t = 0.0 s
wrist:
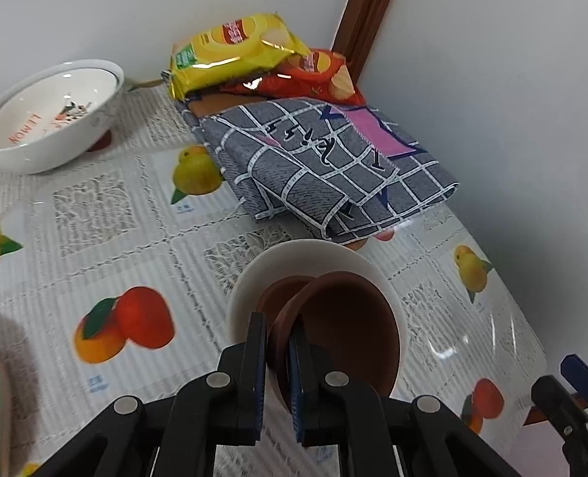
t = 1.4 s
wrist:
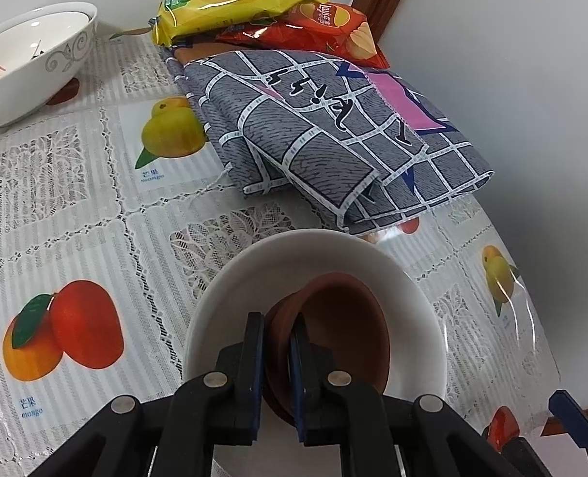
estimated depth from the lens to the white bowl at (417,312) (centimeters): 14.2
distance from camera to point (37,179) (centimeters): 15.5
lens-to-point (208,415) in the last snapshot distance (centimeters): 6.3
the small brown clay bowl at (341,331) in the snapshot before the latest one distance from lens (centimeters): 13.9
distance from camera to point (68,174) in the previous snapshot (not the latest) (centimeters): 24.1
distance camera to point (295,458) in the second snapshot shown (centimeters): 10.8
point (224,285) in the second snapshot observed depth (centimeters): 11.4
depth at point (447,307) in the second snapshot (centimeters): 21.9
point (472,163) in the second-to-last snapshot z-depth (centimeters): 44.6
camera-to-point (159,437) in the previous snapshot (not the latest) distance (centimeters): 6.0
